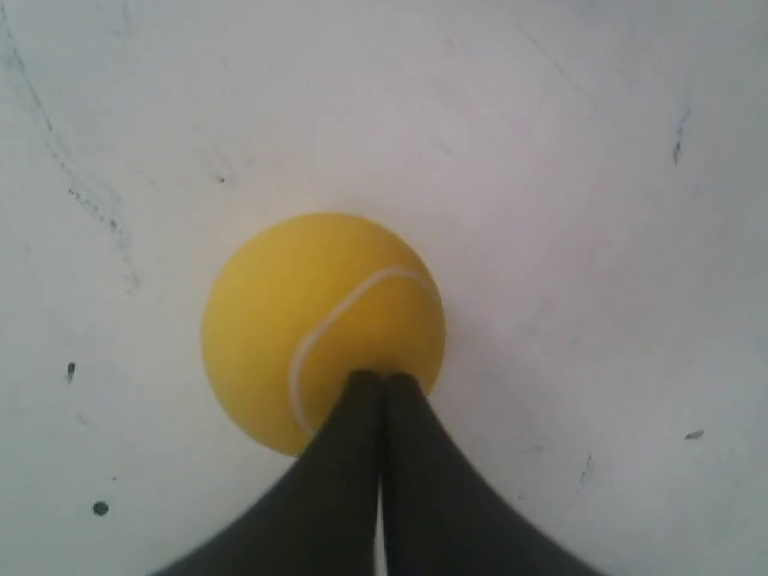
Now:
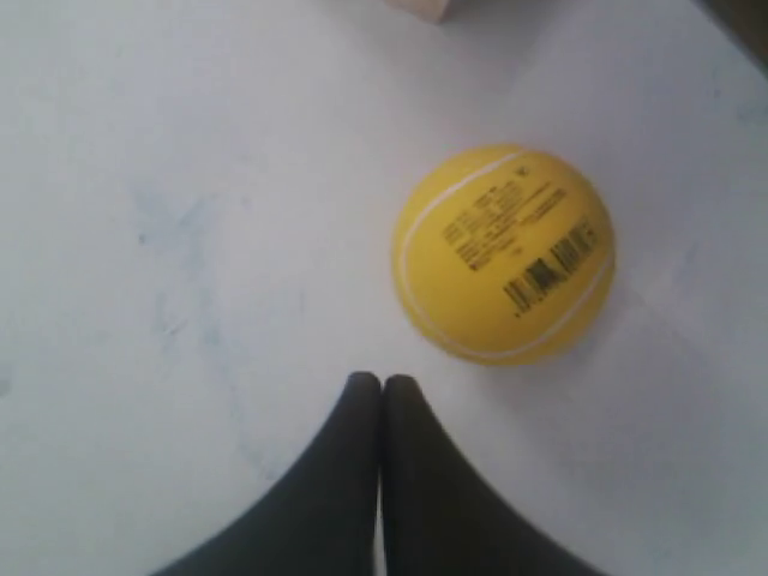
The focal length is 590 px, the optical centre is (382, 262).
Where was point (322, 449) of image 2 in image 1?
on the gripper
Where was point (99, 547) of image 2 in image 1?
out of view
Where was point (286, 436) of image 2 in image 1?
[131, 194]
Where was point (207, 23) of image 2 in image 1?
out of view
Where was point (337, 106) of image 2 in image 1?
out of view
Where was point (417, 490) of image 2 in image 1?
on the gripper
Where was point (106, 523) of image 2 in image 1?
out of view
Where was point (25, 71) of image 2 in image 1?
out of view
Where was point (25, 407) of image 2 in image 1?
out of view
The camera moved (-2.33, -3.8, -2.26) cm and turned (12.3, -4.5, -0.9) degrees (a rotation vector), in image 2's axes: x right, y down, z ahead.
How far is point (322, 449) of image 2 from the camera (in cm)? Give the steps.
In image 1: it moves with the camera, so can't triangulate
Estimated depth ≈ 8.7 cm
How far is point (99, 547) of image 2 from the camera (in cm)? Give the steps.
In image 1: out of view, so can't triangulate
Estimated depth ≈ 17.5 cm
